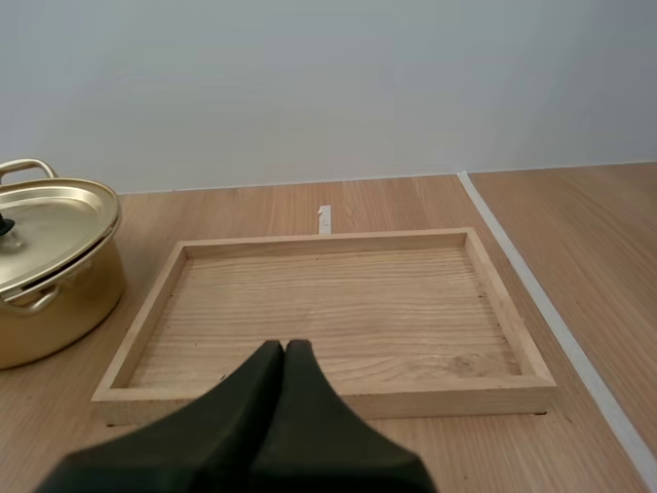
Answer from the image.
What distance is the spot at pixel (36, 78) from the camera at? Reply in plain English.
The spot at pixel (36, 78) lies at roughly 0.410 m from the camera.
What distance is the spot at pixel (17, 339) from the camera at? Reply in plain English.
The spot at pixel (17, 339) lies at roughly 0.257 m from the camera.
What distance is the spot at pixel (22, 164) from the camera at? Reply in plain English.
The spot at pixel (22, 164) lies at roughly 0.356 m from the camera.
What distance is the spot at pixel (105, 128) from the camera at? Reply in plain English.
The spot at pixel (105, 128) lies at roughly 0.443 m from the camera.
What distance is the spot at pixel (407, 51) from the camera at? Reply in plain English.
The spot at pixel (407, 51) lies at roughly 0.399 m from the camera.
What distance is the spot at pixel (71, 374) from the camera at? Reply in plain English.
The spot at pixel (71, 374) lies at roughly 0.272 m from the camera.
